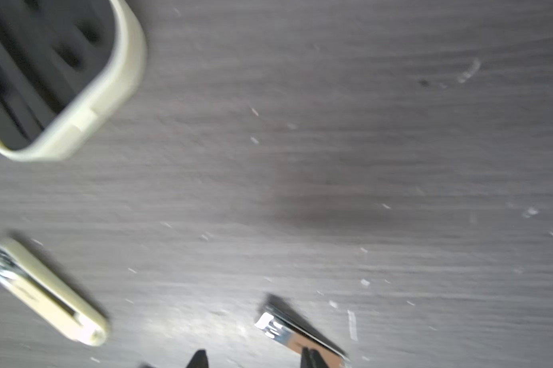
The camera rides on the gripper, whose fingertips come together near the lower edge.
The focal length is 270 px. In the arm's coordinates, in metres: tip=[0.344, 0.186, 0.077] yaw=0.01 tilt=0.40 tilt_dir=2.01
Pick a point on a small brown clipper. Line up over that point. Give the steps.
Small brown clipper: at (300, 334)
Where the gripper would land: (286, 288)
Error right in the picture: about 0.009 m
Error up in the picture: about -0.026 m
Picture right, in the arm's axes = (cos(yaw), sin(yaw)) = (cos(0.01), sin(0.01)) = (1.000, 0.010)
Picture up, in the arm's axes = (-sin(yaw), cos(yaw)) = (-0.010, 1.000)
Move = error right * picture right + error up * picture up = 0.009 * (1.000, 0.010) + (-0.026) * (-0.010, 1.000) = (0.009, -0.026) m
Target = tip + move = (0.344, 0.186) + (0.009, -0.026) = (0.353, 0.160) m
Distance to move = sqrt(0.009^2 + (-0.026)^2) = 0.028 m
Lined up before the move (within 0.02 m)? 0.028 >= 0.02, so no
